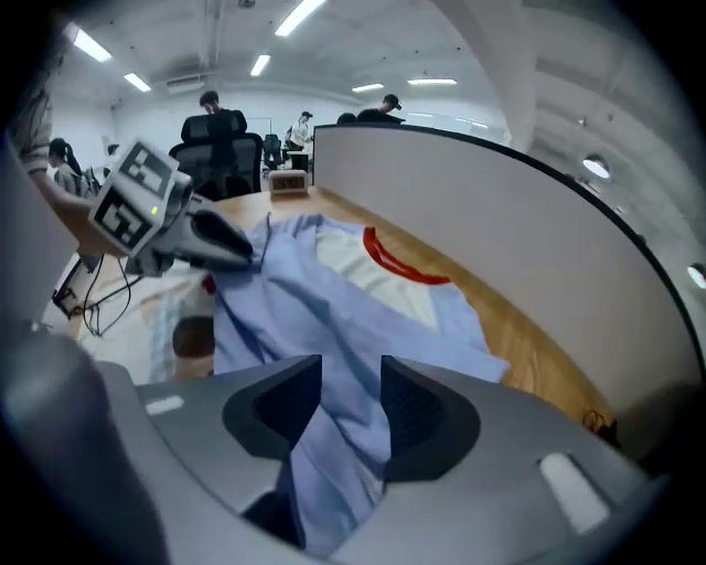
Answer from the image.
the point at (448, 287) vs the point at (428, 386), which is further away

the point at (448, 287)

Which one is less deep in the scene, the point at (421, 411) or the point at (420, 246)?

the point at (421, 411)

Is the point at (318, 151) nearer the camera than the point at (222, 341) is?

no

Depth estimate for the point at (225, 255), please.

17.6 centimeters

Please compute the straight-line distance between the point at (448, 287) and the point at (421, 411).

22.8 centimeters

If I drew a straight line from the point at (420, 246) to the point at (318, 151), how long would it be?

55.5 centimeters

